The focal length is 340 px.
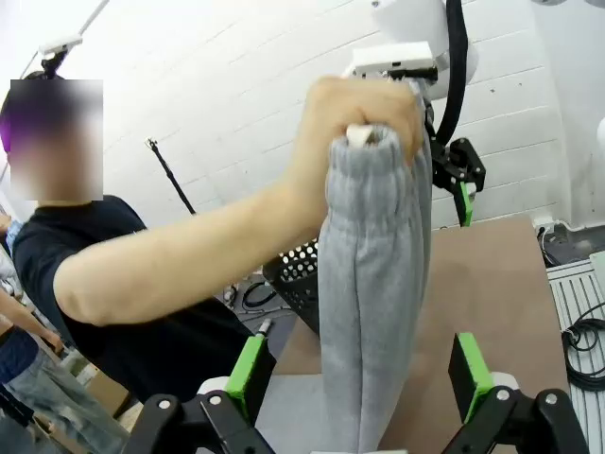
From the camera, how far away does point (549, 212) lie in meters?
1.553

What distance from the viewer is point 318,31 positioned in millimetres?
1511

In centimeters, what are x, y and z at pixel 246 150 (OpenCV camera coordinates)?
(-33.7, -49.3, 203.8)

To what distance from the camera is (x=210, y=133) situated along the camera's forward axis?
6.749ft

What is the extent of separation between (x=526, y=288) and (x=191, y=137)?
81.76 inches

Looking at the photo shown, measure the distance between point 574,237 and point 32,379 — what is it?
295.5 cm

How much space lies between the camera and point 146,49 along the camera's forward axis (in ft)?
6.058

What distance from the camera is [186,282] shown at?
0.296 meters

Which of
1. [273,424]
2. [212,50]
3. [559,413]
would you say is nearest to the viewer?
[559,413]

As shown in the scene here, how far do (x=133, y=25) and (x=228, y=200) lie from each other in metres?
1.395

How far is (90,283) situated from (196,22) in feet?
6.213

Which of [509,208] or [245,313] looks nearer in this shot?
[509,208]

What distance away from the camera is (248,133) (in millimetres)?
1966

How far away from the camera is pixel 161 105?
6.757 feet

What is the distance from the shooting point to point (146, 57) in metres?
1.881

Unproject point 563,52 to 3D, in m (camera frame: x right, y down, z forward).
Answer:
(1.239, -0.844, 1.100)

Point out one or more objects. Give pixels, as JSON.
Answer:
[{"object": "pants", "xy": [373, 285]}]

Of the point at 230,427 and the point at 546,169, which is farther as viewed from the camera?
the point at 546,169
